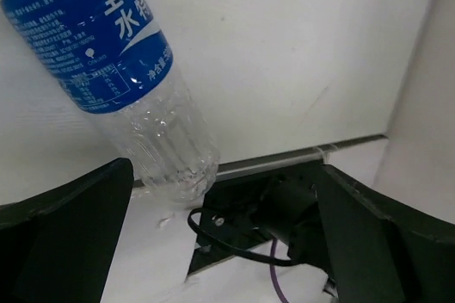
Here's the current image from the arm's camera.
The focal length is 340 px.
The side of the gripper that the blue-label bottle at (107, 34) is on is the left.
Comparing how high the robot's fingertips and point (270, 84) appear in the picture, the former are lower.
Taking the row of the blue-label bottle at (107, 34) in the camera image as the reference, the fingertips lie below it.
